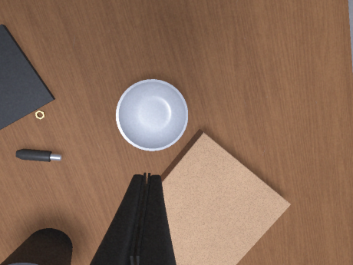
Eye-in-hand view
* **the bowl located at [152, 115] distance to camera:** 34.0 cm.
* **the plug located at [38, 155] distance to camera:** 32.0 cm.
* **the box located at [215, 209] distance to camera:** 36.0 cm.
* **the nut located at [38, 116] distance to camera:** 32.0 cm.
